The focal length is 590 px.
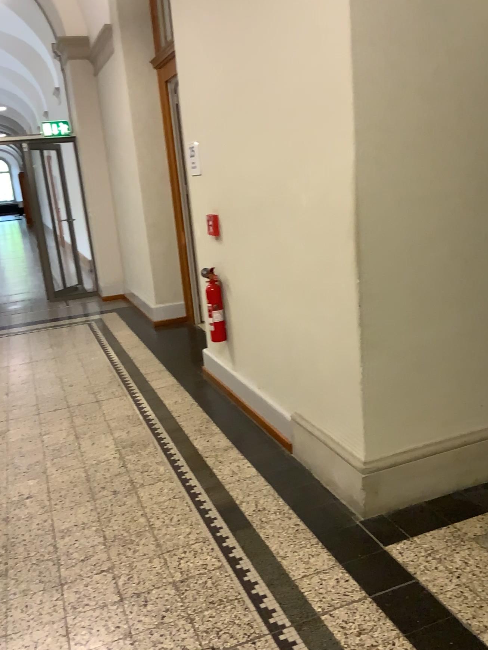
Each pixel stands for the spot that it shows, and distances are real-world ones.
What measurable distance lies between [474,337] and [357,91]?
1.20 metres

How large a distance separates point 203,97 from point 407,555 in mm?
2897

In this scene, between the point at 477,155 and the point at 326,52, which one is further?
the point at 477,155

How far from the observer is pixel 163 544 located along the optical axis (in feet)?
8.25

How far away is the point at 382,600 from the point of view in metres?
2.08

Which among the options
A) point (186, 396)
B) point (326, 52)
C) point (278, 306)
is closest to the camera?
point (326, 52)

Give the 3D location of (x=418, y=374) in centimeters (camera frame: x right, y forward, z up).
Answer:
(76, 259, -21)

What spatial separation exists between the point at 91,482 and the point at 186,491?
0.54 metres

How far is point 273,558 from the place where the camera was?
235 cm

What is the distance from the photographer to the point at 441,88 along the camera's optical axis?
234cm

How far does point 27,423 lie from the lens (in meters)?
3.97

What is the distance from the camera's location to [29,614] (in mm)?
2177

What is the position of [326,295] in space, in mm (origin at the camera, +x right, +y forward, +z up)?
(362, 2605, 129)

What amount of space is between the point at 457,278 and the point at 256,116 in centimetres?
129

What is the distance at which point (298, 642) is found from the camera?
1913 mm

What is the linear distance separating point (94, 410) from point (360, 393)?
2241mm

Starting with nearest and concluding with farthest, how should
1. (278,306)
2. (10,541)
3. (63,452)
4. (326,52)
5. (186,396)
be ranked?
1. (326,52)
2. (10,541)
3. (278,306)
4. (63,452)
5. (186,396)

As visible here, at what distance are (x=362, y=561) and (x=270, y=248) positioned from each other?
1.59 m

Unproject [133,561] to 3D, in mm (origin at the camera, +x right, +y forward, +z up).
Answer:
(-450, 2421, -962)

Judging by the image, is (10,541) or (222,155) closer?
(10,541)

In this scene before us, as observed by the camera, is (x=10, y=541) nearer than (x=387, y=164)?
No

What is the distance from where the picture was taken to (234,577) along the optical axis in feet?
7.42

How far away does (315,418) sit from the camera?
9.57 ft
